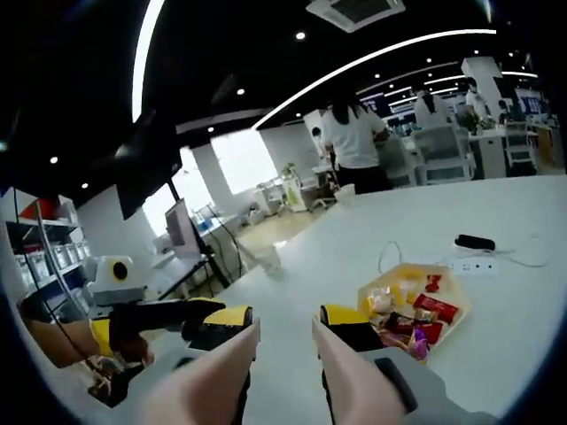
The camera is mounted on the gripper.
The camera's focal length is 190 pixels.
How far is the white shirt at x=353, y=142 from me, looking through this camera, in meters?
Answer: 1.245 m.
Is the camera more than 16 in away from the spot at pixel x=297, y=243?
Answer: Yep.
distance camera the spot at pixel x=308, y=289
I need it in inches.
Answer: 17.5 in.
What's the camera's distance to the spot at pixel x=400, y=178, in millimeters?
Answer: 1492 mm.
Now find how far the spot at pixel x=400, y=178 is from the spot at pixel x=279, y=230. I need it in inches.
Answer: 92.0 in.
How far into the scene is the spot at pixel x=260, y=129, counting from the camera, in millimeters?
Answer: 5168 mm.
